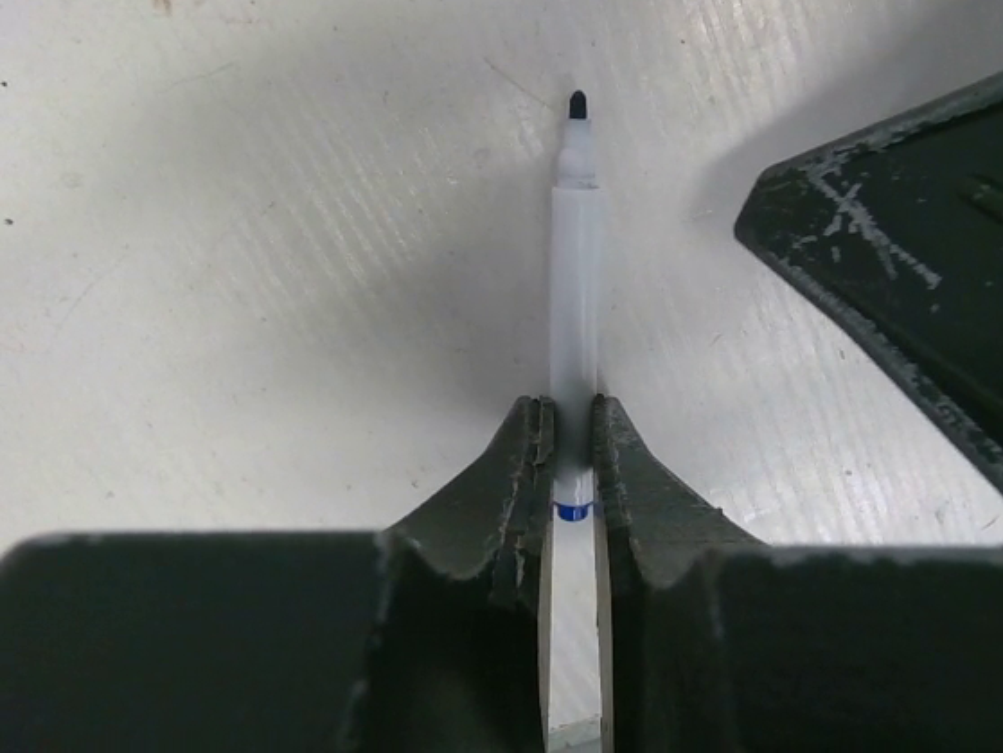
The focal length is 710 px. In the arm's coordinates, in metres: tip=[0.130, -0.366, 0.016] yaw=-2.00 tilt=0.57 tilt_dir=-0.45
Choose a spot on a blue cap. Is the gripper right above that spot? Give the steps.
Blue cap: at (568, 511)
Going straight down, the gripper lands at: (576, 413)
Offset right in the picture ≈ -0.001 m
Offset up in the picture ≈ -0.024 m
Picture right, in the arm's axes = (cos(yaw), sin(yaw)) = (cos(-2.00), sin(-2.00)) = (-0.416, -0.909)
Picture up, in the arm's axes = (-sin(yaw), cos(yaw)) = (0.909, -0.416)
Move = offset right × picture right + offset up × picture up = -0.001 × (-0.416, -0.909) + (-0.024) × (0.909, -0.416) = (-0.021, 0.011) m
Target = tip + move = (0.130, -0.366) + (-0.021, 0.011) = (0.109, -0.355) m
Distance to move = √((-0.021)² + 0.011²) = 0.024 m
Lined up (within 0.02 m)? 0.024 ≥ 0.02, so no
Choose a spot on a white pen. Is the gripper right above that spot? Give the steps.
White pen: at (577, 212)
Going straight down, the gripper lands at: (576, 413)
Offset right in the picture ≈ 0.000 m
Offset up in the picture ≈ 0.043 m
Picture right, in the arm's axes = (cos(yaw), sin(yaw)) = (cos(-2.00), sin(-2.00)) = (-0.416, -0.909)
Picture up, in the arm's axes = (-sin(yaw), cos(yaw)) = (0.909, -0.416)
Move = offset right × picture right + offset up × picture up = 0.000 × (-0.416, -0.909) + 0.043 × (0.909, -0.416) = (0.039, -0.018) m
Target = tip + move = (0.130, -0.366) + (0.039, -0.018) = (0.169, -0.384) m
Distance to move = √(0.039² + (-0.018)²) = 0.043 m
Lined up (within 0.02 m)? 0.043 ≥ 0.02, so no
